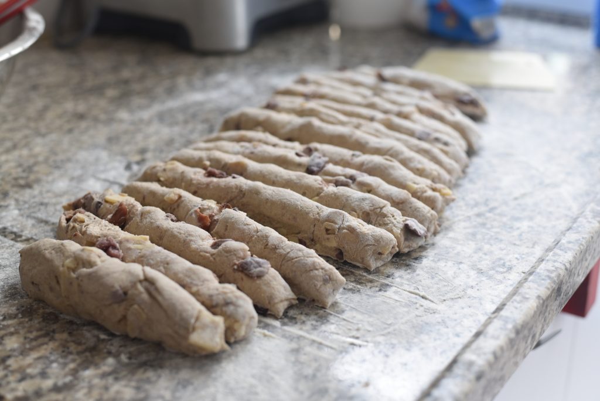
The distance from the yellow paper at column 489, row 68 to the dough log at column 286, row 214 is 43.1 cm.
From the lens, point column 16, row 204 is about 86.1 cm away.
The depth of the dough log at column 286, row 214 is 78.7 cm.
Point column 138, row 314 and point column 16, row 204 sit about 21.8 cm from each other.
